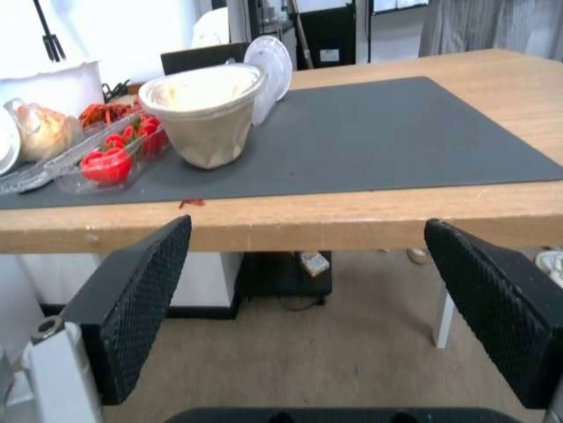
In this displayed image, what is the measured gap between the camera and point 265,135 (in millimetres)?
386

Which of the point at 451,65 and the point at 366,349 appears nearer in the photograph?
the point at 451,65

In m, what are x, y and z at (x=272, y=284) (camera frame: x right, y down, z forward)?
(-0.042, 0.222, 1.196)

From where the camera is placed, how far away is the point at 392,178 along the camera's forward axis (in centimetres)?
24.7

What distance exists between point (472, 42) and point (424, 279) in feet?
2.322

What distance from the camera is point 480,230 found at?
0.642 ft

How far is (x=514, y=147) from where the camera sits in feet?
0.845

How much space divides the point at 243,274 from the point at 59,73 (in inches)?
35.09

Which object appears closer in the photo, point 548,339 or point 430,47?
point 548,339

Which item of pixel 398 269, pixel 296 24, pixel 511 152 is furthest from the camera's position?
pixel 296 24

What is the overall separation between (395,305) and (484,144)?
96.3 centimetres

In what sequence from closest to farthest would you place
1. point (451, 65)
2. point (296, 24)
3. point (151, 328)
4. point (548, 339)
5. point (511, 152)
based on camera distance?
point (548, 339) < point (151, 328) < point (511, 152) < point (451, 65) < point (296, 24)

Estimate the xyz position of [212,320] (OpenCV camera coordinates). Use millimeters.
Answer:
(-291, 334, 1186)

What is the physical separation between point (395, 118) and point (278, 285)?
2.930 feet

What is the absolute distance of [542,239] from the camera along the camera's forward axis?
18.9cm

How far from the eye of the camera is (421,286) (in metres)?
1.198

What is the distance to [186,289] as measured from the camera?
1.153 m

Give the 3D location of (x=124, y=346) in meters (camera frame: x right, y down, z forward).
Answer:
(-0.040, 0.025, 0.072)

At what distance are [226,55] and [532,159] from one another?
64.0 centimetres

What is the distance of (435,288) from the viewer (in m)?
1.185

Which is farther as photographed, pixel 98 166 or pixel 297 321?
pixel 297 321

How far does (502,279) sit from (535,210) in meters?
0.151

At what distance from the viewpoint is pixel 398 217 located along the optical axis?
206 mm
